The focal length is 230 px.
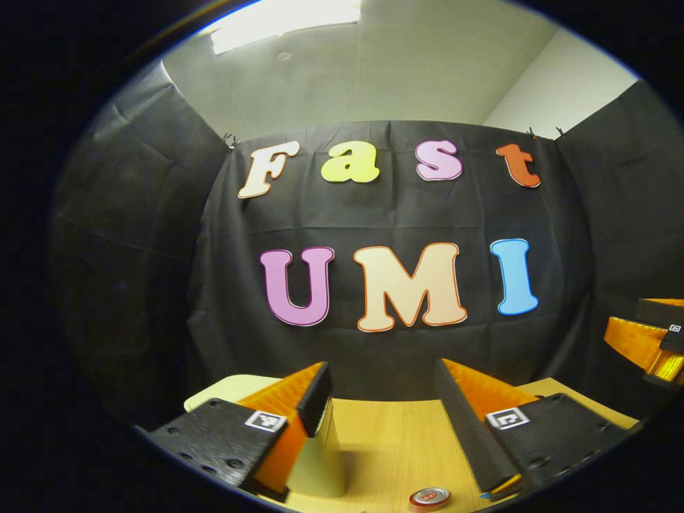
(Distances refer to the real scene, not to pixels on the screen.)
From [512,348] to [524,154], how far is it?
0.904 m

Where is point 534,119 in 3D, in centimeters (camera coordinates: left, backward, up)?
(-120.7, -82.1, 108.8)

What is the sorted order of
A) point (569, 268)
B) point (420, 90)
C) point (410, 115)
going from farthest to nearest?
point (410, 115), point (420, 90), point (569, 268)

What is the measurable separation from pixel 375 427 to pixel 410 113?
2.597 meters

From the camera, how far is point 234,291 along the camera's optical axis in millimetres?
827

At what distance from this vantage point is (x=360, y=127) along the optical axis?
2.804 feet

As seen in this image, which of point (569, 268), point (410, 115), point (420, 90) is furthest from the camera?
point (410, 115)

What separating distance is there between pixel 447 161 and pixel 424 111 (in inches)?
63.23

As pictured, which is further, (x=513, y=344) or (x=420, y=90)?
(x=420, y=90)

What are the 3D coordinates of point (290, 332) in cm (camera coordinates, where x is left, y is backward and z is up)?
(18.8, -73.7, -29.3)

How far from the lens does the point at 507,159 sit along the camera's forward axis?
26.23 inches

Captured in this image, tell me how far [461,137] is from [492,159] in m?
0.173

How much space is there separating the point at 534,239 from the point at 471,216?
26.4cm

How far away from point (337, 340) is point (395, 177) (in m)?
0.673

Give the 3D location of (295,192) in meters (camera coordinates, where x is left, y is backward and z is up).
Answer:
(0.184, -0.822, 0.271)

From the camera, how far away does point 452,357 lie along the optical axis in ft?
1.946

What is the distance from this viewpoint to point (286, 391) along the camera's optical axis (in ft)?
0.317

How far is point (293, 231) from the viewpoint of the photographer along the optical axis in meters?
0.784

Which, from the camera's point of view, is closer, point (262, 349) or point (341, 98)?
point (262, 349)

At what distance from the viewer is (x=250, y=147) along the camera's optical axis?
0.958 metres

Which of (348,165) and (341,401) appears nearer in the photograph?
(341,401)

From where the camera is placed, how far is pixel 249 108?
67.67 inches

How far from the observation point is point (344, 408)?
1.902 feet
